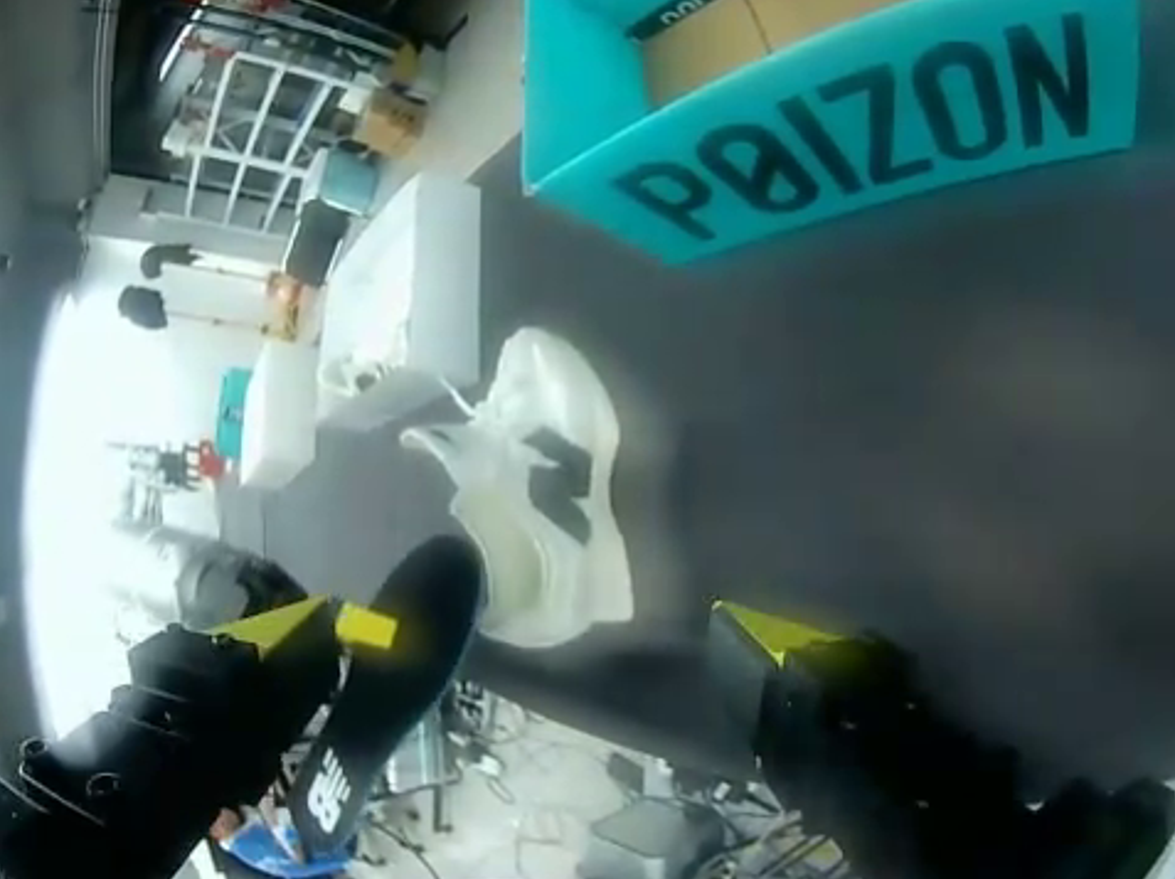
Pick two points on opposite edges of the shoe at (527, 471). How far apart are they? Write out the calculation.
Actual size ≈ 22.5 cm
Edges: (492, 384), (590, 626)
Size in the image = √((590 − 492)² + (626 − 384)²) = 261 px
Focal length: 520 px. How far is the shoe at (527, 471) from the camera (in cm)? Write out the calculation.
Depth = focal length × actual size / size in the image = 520 × 22.5 / 261 = 44.8 cm
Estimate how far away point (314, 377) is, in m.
1.244
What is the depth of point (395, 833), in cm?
237.3
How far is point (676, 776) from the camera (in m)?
0.954
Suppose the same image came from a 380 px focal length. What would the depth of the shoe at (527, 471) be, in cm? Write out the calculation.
Depth = focal length × actual size / size in the image = 380 × 22.5 / 261 = 32.8 cm
